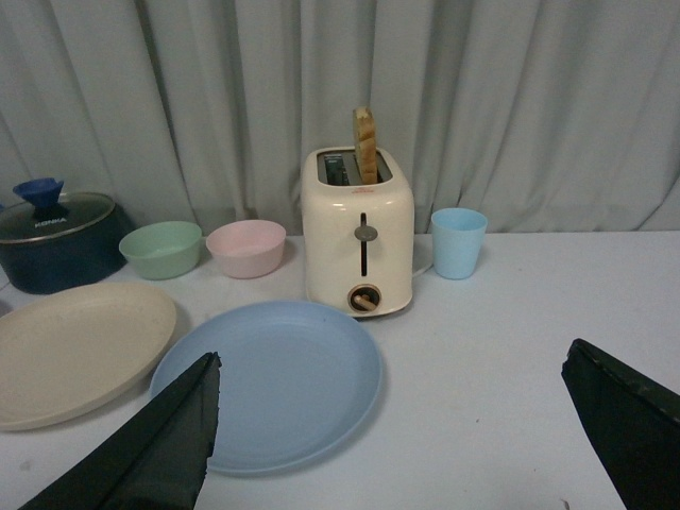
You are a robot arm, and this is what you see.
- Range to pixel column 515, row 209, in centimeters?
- 68.1 centimeters
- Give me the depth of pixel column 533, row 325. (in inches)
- 20.0 inches
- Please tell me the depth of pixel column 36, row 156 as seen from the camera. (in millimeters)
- 636 millimeters
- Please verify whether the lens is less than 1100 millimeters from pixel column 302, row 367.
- Yep
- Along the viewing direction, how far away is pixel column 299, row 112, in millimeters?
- 599 millimeters
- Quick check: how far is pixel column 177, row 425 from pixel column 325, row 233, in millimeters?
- 387 millimeters
